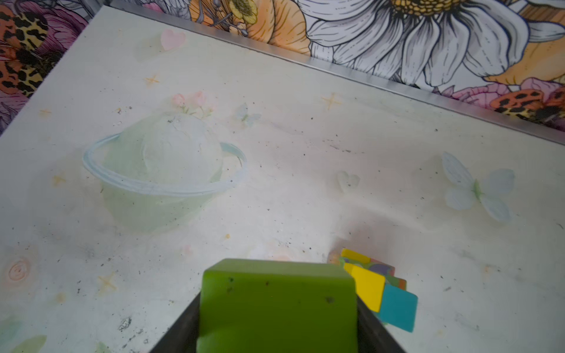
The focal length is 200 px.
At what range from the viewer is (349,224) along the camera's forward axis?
0.286 m

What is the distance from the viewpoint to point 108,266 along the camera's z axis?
0.933 feet

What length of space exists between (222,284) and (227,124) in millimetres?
297

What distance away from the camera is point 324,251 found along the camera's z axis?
0.912ft

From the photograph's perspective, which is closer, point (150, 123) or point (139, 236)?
point (139, 236)

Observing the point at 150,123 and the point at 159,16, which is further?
the point at 159,16

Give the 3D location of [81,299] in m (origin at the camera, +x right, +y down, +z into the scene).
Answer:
(-0.273, 0.146, 0.275)

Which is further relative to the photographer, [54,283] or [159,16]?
[159,16]

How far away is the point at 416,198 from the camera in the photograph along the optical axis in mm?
292

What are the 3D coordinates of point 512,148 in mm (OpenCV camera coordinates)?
(364, -55, 306)

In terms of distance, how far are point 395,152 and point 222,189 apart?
278 mm

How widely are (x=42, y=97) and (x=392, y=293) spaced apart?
62.2cm

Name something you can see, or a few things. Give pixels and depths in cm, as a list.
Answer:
- ringed planet [165,171]: 31.9 cm
- lime green block [275,305]: 7.7 cm
- tower [378,284]: 18.1 cm

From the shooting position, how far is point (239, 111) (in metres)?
0.342

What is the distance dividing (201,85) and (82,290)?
347 millimetres

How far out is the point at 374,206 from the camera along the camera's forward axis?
0.956 ft

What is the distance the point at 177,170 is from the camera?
0.318m

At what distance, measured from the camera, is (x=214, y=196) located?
1.001 feet
